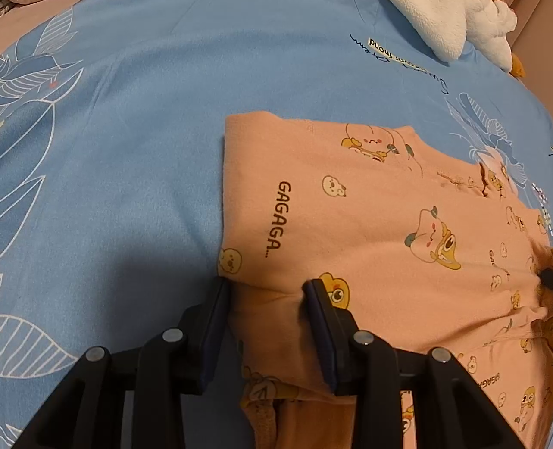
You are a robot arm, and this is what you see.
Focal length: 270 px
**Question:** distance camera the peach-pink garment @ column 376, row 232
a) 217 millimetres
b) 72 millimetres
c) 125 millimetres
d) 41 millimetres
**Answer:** c

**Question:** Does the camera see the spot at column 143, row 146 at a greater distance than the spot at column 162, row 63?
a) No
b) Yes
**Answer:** a

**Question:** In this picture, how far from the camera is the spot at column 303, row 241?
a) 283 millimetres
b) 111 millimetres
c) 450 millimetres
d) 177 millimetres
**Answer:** b

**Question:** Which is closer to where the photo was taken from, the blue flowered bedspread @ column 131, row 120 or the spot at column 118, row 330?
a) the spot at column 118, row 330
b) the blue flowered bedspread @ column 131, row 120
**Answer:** a

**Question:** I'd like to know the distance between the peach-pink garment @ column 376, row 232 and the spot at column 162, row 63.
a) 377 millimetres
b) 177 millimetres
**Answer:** b

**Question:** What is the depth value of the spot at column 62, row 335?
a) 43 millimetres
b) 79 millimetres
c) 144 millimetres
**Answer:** b

